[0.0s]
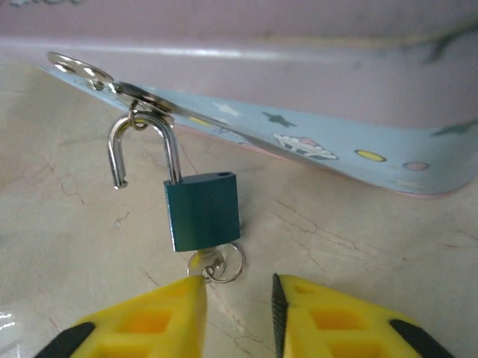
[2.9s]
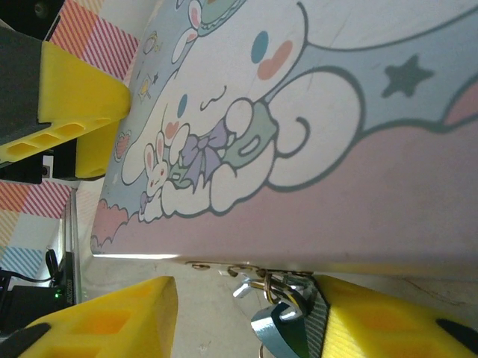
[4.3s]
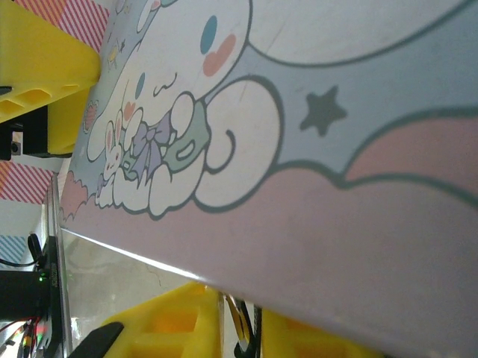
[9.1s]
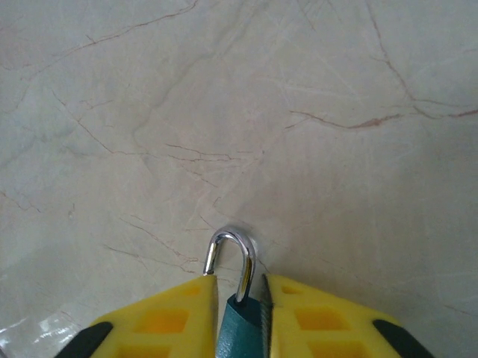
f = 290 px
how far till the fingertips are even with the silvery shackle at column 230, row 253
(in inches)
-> 0.7 inches
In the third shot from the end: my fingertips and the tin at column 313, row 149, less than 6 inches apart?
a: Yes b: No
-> a
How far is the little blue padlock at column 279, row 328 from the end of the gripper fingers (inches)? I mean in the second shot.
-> 0.7 inches
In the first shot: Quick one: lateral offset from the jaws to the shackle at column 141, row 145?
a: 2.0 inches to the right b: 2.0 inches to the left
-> b
